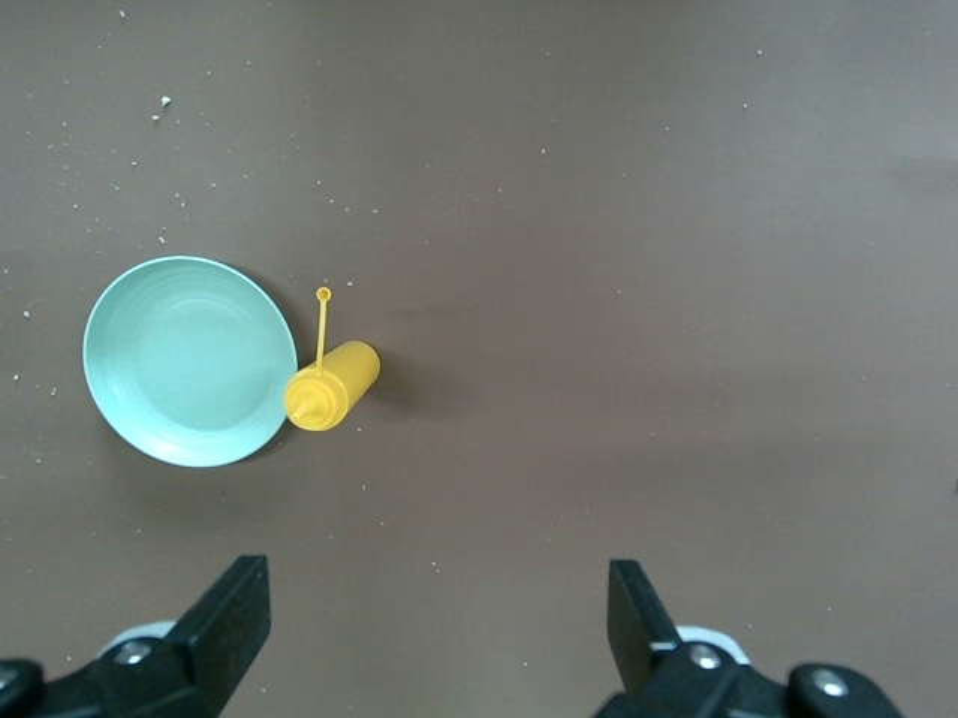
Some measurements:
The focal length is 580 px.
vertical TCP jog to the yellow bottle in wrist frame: Up 13 mm
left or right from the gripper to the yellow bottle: Left
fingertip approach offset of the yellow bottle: 247 mm
